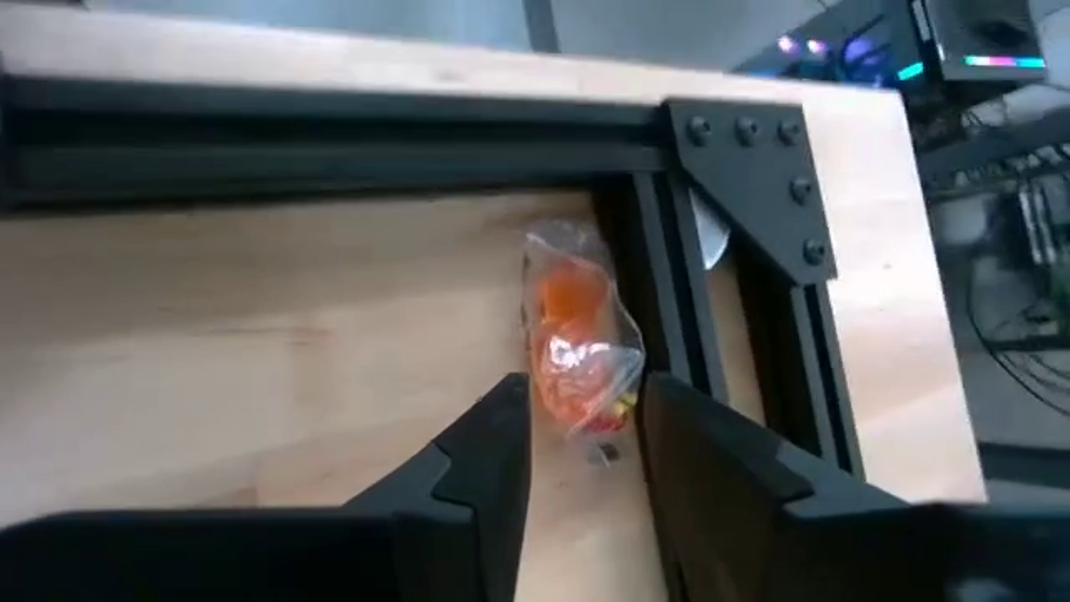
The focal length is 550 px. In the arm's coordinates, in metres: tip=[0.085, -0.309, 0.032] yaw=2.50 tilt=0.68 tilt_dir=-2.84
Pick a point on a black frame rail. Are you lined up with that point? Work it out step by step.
Black frame rail: at (112, 144)
Going straight down, the gripper lands at: (517, 394)
Offset right in the image ≈ -0.090 m
Offset up in the image ≈ 0.045 m
Image right, in the arm's axes = (cos(yaw), sin(yaw)) = (cos(2.50), sin(2.50)) = (-0.801, 0.598)
Image up, in the arm's axes = (-sin(yaw), cos(yaw)) = (-0.598, -0.801)
Move = offset right × image right + offset up × image up = -0.090 × (-0.801, 0.598) + 0.045 × (-0.598, -0.801) = (0.045, -0.090) m
Target = tip + move = (0.085, -0.309) + (0.045, -0.090) = (0.130, -0.399) m
Distance to move = √(0.045² + (-0.090)²) = 0.101 m
Lined up (within 0.02 m)? 0.101 ≥ 0.02, so no
